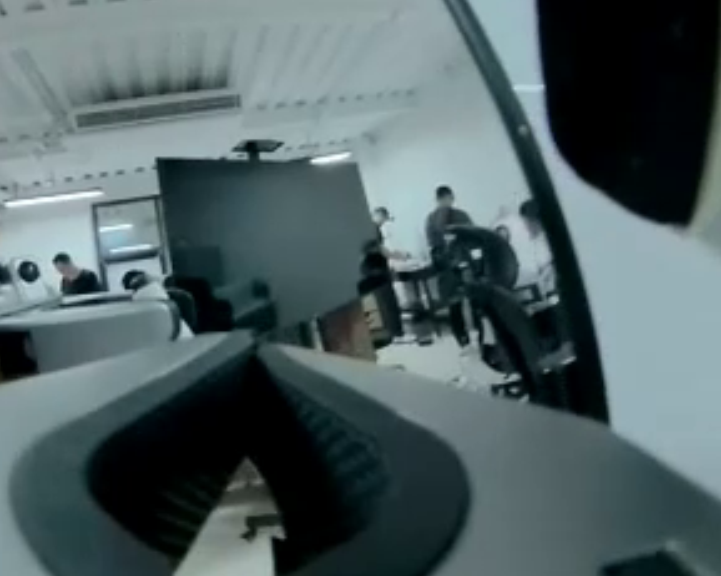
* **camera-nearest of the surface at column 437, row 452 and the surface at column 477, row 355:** surface at column 437, row 452
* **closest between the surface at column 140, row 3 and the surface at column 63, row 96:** surface at column 140, row 3
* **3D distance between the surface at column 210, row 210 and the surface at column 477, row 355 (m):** 3.1
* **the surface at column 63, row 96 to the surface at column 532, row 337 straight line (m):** 3.3
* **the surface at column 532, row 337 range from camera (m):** 0.8
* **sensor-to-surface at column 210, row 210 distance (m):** 1.3
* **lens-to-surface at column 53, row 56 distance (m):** 1.6
